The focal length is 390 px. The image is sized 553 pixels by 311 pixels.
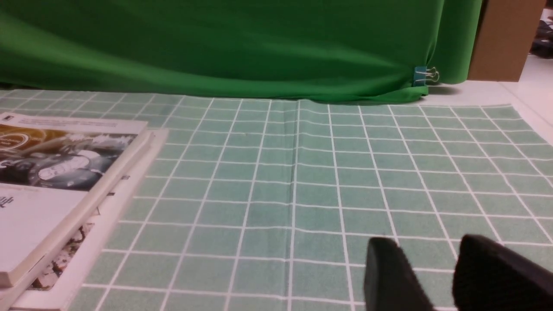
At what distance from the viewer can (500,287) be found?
0.10 meters

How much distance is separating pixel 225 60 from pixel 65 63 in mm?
241

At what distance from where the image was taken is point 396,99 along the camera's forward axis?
0.60 metres

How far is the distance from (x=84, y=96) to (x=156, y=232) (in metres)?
0.34

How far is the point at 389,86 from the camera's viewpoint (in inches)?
23.88

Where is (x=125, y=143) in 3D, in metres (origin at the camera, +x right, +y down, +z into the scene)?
(-0.168, -0.021, 0.415)

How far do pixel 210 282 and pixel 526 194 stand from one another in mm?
342

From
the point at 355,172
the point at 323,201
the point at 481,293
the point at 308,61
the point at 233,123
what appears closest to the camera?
the point at 481,293

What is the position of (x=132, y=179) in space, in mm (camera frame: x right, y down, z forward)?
(-160, 18, 415)

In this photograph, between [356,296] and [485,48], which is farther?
[485,48]

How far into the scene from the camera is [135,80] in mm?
609

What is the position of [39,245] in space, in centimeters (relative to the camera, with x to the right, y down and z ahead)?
(-17.8, 6.0, 28.6)

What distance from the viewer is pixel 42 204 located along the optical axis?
0.32m

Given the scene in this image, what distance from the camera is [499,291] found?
10.0 centimetres

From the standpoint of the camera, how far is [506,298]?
0.10 metres

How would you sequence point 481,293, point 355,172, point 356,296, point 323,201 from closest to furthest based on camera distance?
point 481,293 < point 356,296 < point 323,201 < point 355,172

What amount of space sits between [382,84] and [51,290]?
1.638ft

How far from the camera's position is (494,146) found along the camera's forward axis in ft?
1.66

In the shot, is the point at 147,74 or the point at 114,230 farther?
the point at 147,74

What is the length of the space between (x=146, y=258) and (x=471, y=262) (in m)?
0.28

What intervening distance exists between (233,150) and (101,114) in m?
0.21

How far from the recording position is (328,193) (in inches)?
16.13

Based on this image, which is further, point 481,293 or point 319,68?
point 319,68
